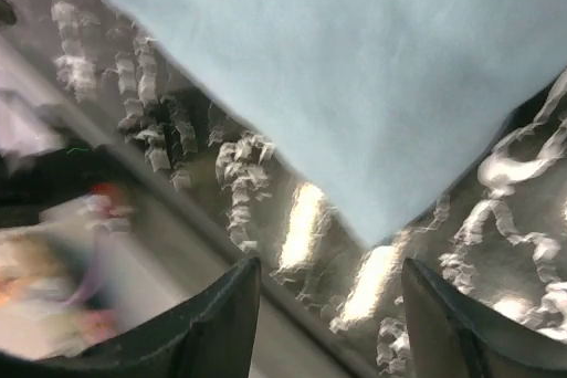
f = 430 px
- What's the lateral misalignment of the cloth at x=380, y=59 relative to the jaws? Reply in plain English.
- The arm's lateral step to align the jaws with the cloth at x=380, y=59 is 2.4 cm right.
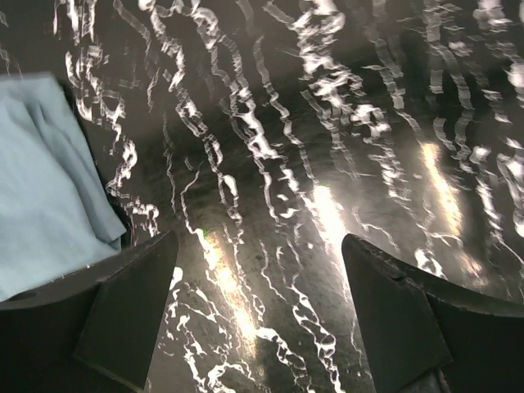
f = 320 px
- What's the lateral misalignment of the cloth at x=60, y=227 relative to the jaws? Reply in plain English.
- The arm's lateral step to align the jaws with the cloth at x=60, y=227 is 22.1 cm left.
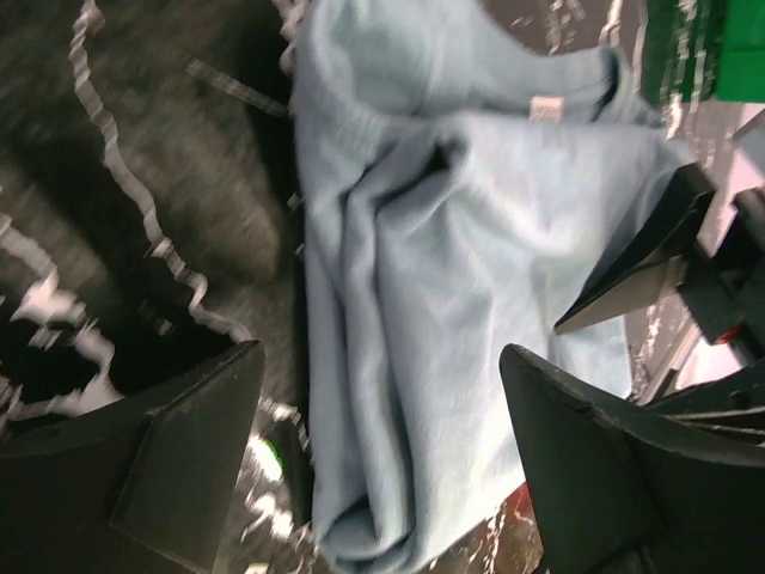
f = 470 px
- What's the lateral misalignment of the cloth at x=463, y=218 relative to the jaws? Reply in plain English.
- The arm's lateral step to align the jaws with the cloth at x=463, y=218 is 2.8 cm right.
